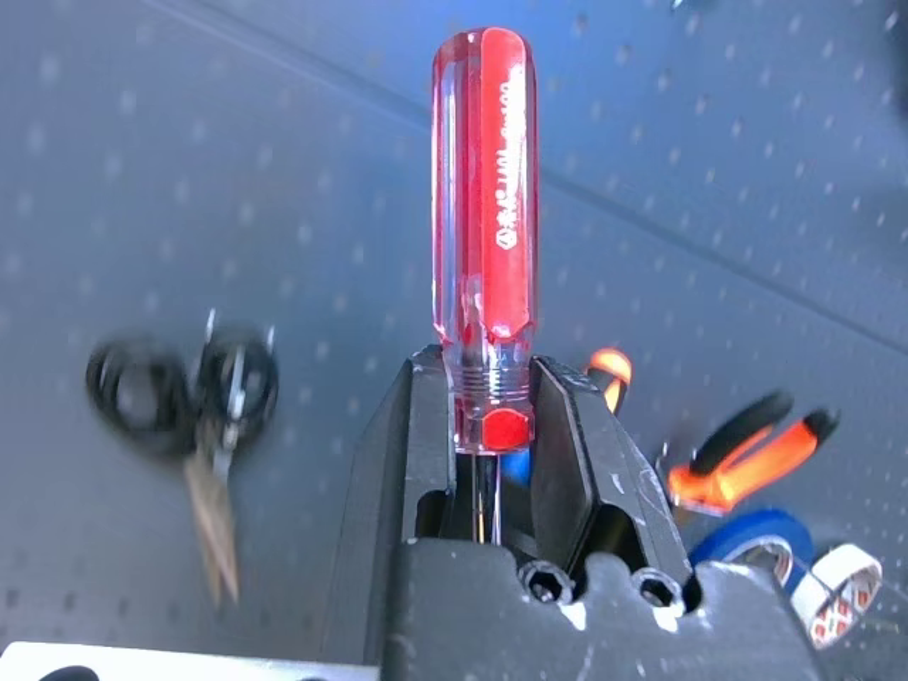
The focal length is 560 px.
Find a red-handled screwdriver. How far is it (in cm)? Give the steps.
Pixel: (483, 213)
Opposite edges: (433, 285), (535, 285)
Span in pixels = 535 - 433 = 102 px
Actual span: about 2.1 cm
Depth = focal length * actual span / span in pixels = 560 * 2.1 / 102 = 11.5 cm
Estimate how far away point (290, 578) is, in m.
0.306
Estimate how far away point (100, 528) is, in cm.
26.6
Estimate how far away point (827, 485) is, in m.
0.389
